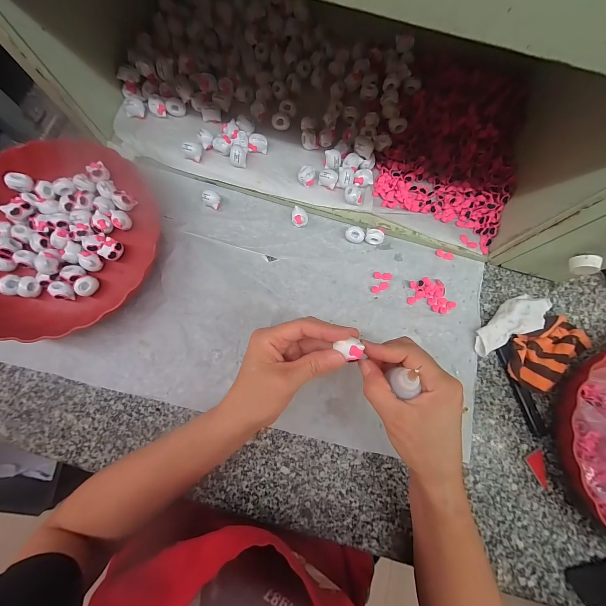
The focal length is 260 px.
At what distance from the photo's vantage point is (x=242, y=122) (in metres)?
0.36

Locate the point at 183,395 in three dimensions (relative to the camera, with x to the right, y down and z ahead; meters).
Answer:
(-0.145, 0.112, 0.321)

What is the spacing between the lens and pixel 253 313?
344 mm

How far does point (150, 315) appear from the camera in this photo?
335 millimetres

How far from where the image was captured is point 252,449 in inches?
12.26

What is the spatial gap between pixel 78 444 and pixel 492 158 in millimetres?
644

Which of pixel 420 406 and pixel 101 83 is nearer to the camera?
pixel 420 406

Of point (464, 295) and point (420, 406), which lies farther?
point (464, 295)

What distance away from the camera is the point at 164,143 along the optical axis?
36.4 cm

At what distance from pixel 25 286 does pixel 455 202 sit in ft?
1.84

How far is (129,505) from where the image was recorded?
23.9cm

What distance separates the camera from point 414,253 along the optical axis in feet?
1.22

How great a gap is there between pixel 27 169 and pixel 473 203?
1.947 ft

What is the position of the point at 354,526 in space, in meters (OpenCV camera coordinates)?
(0.058, 0.254, 0.300)

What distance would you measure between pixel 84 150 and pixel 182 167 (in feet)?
0.38

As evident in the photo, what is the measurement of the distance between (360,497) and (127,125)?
0.56 m

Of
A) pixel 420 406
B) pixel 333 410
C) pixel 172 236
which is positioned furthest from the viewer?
pixel 172 236

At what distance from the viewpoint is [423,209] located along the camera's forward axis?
357 millimetres

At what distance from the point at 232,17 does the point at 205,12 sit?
3.8 cm

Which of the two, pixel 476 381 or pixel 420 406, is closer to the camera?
pixel 420 406

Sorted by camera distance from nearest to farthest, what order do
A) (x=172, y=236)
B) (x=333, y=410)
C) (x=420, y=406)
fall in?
(x=420, y=406) < (x=333, y=410) < (x=172, y=236)

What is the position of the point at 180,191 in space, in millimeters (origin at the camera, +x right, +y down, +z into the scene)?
(-172, -157, 372)

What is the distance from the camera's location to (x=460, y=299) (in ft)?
1.19
